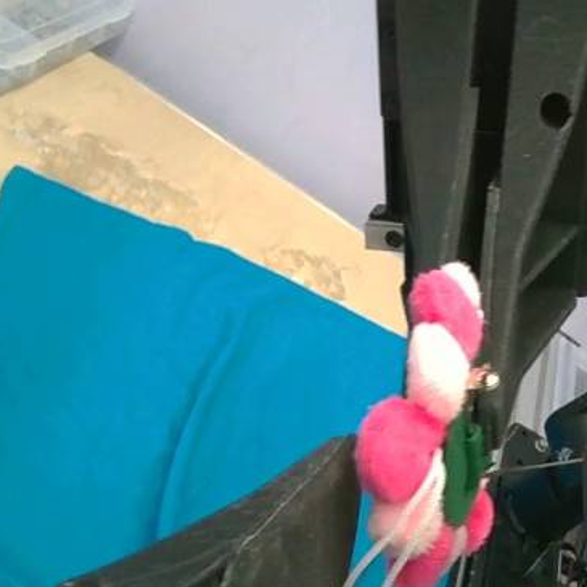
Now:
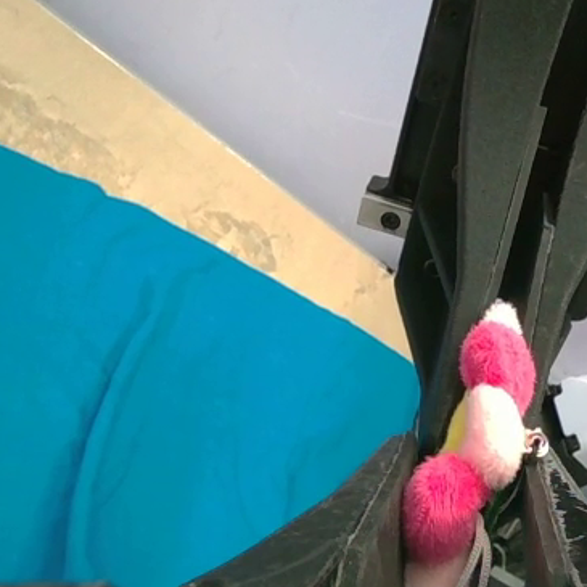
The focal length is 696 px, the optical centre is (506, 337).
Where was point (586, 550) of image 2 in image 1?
on the gripper
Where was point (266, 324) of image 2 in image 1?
[336, 347]
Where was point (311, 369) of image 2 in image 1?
[378, 387]
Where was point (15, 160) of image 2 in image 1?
[116, 214]
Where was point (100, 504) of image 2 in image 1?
[187, 507]
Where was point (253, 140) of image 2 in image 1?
[324, 184]
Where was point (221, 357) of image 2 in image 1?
[294, 378]
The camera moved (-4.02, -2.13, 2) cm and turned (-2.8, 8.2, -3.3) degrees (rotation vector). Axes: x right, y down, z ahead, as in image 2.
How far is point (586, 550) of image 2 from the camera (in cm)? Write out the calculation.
Match in image 1: it moves with the camera, so can't triangulate
Estimated depth ≈ 8.6 cm
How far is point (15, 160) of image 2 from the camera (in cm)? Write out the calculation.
Match in image 1: (116, 214)
Lens distortion: too large to triangulate
Estimated depth ≈ 48.2 cm
